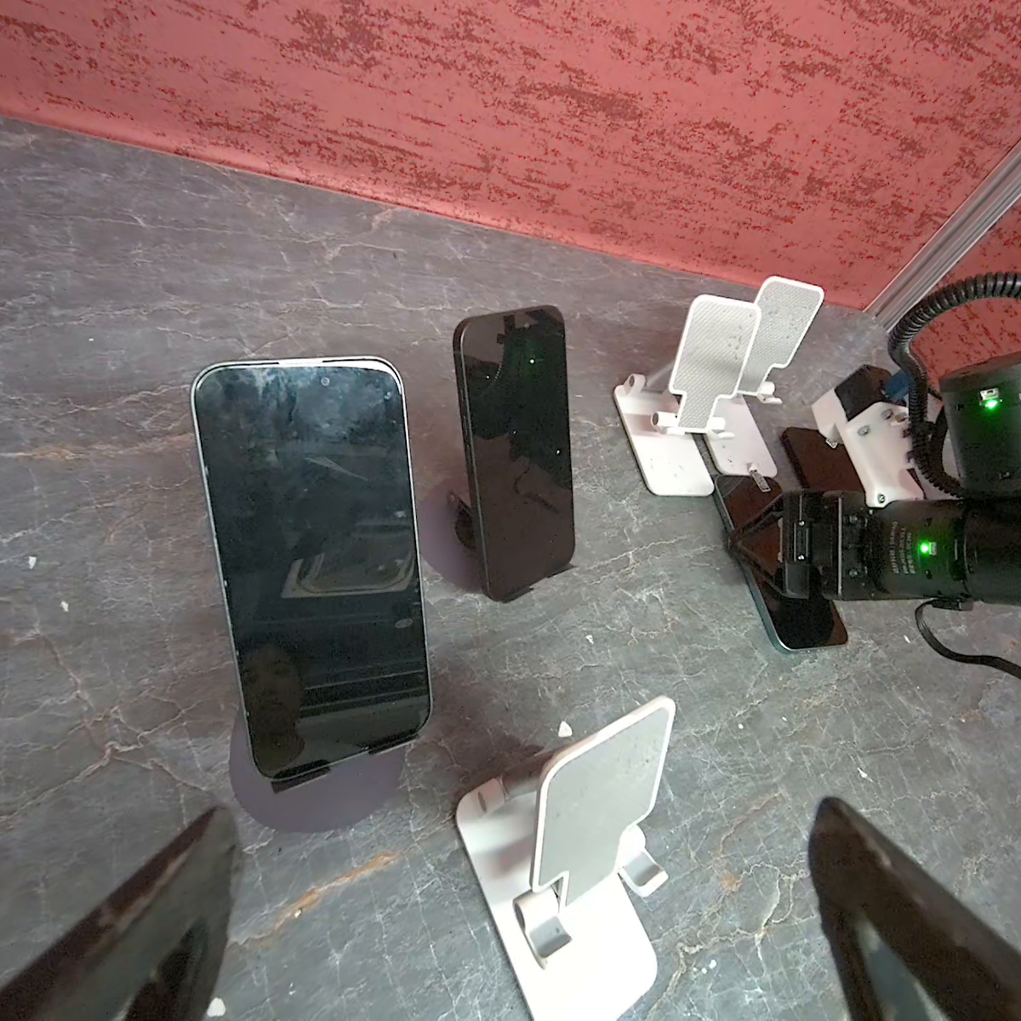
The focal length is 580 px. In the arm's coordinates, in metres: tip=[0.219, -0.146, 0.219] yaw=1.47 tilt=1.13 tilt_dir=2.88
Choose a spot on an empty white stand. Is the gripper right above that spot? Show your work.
Empty white stand: pixel (589, 849)
Where the gripper would land: (362, 921)
Gap right in the picture ≈ 0.078 m
Gap up in the picture ≈ 0.020 m
Picture right, in the arm's axes = (cos(yaw), sin(yaw)) = (cos(1.47), sin(1.47)) = (0.101, 0.995)
Picture up, in the arm's axes = (-sin(yaw), cos(yaw)) = (-0.995, 0.101)
Move = gap right × picture right + gap up × picture up = 0.078 × (0.101, 0.995) + 0.020 × (-0.995, 0.101) = (-0.012, 0.080) m
Target = tip + move = (0.219, -0.146) + (-0.012, 0.080) = (0.207, -0.066) m
Length of the move = √((-0.012)² + 0.080²) = 0.081 m
Lined up (within 0.02 m)? 0.081 ≥ 0.02, so no
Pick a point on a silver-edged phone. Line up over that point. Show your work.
Silver-edged phone: pixel (315, 567)
Where the gripper would land: (362, 921)
Gap right in the picture ≈ -0.046 m
Gap up in the picture ≈ 0.096 m
Picture right, in the arm's axes = (cos(yaw), sin(yaw)) = (cos(1.47), sin(1.47)) = (0.101, 0.995)
Picture up, in the arm's axes = (-sin(yaw), cos(yaw)) = (-0.995, 0.101)
Move = gap right × picture right + gap up × picture up = -0.046 × (0.101, 0.995) + 0.096 × (-0.995, 0.101) = (-0.100, -0.036) m
Target = tip + move = (0.219, -0.146) + (-0.100, -0.036) = (0.119, -0.182) m
Length of the move = √((-0.100)² + (-0.036)²) = 0.106 m
Lined up before moving (within 0.02 m)? 0.106 ≥ 0.02, so no
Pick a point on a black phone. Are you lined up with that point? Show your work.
Black phone: pixel (515, 452)
Where the gripper would land: (362, 921)
Gap right in the picture ≈ 0.040 m
Gap up in the picture ≈ 0.193 m
Picture right, in the arm's axes = (cos(yaw), sin(yaw)) = (cos(1.47), sin(1.47)) = (0.101, 0.995)
Picture up, in the arm's axes = (-sin(yaw), cos(yaw)) = (-0.995, 0.101)
Move = gap right × picture right + gap up × picture up = 0.040 × (0.101, 0.995) + 0.193 × (-0.995, 0.101) = (-0.188, 0.059) m
Target = tip + move = (0.219, -0.146) + (-0.188, 0.059) = (0.031, -0.087) m
Length of the move = √((-0.188)² + 0.059²) = 0.197 m
Lined up (within 0.02 m)? 0.197 ≥ 0.02, so no
